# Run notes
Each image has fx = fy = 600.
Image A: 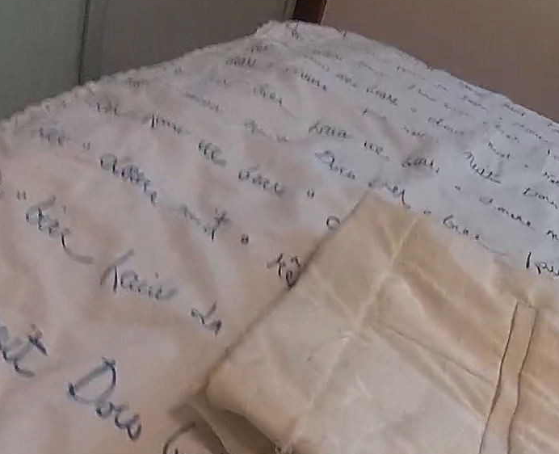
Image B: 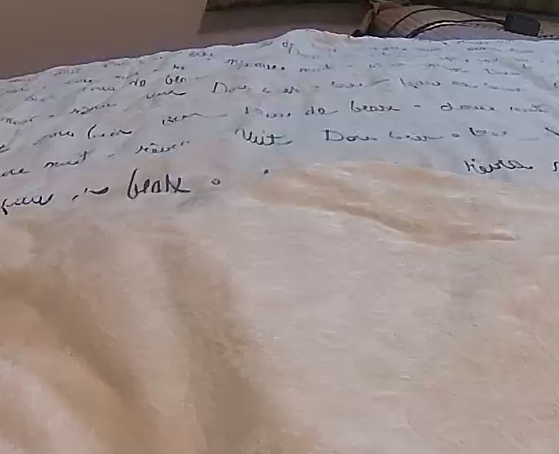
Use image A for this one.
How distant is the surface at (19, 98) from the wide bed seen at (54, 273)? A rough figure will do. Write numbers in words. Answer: Sixty centimetres.
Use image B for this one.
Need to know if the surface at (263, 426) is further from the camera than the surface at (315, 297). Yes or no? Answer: No.
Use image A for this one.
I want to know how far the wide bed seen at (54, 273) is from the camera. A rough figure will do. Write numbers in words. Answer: Twenty-seven centimetres.
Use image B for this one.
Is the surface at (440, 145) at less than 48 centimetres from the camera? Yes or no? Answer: Yes.
